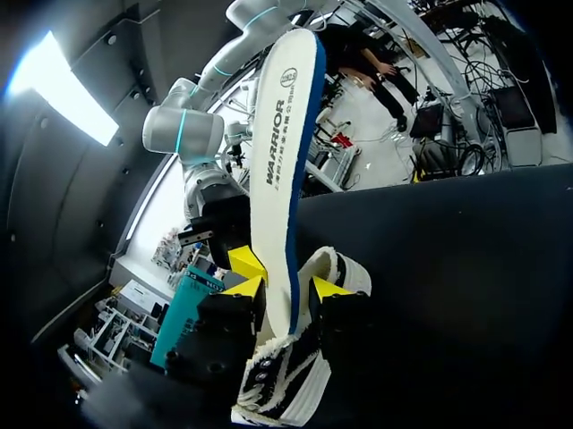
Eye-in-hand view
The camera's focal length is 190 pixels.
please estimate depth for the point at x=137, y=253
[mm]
3550 millimeters

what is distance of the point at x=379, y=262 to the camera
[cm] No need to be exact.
18 centimeters

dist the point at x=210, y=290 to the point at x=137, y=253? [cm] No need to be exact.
477 centimeters

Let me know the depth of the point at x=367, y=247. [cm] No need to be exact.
20 centimeters

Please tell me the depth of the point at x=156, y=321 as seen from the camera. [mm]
2382 millimeters

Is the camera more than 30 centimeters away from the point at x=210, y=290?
Yes

